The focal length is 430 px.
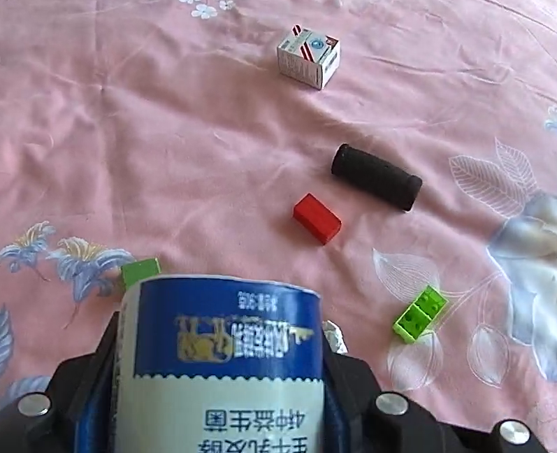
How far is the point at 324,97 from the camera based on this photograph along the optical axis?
0.453m

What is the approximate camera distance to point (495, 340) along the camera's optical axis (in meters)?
0.320

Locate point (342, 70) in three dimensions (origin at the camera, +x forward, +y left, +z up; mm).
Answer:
(478, -79, 181)

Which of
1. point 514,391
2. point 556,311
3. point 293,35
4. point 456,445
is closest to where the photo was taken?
point 456,445

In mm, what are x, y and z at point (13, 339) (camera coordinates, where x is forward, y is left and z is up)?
(307, 224, -100)

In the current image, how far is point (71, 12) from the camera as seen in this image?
55.7cm

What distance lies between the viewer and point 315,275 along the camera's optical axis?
358 millimetres

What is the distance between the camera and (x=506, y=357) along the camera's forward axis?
0.313 m

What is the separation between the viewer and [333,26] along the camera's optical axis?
0.527m

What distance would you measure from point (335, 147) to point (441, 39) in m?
0.269

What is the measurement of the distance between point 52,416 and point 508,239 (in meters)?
0.407

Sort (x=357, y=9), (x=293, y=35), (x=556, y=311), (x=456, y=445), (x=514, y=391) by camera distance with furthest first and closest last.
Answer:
1. (x=357, y=9)
2. (x=293, y=35)
3. (x=556, y=311)
4. (x=514, y=391)
5. (x=456, y=445)

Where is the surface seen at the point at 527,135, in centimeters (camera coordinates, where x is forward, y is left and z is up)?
(44.0, -30.0, 10.3)

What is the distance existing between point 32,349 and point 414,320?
31.3 cm

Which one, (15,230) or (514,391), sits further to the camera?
(15,230)

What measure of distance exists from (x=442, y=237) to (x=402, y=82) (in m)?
0.204

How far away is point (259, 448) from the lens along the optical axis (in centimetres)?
6.9

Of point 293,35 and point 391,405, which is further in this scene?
point 293,35

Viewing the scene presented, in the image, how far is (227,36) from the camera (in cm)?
51.1

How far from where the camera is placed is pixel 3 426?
0.197 ft

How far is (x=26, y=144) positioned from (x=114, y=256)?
19.5 centimetres

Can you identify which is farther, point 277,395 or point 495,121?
point 495,121

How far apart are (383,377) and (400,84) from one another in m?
0.329
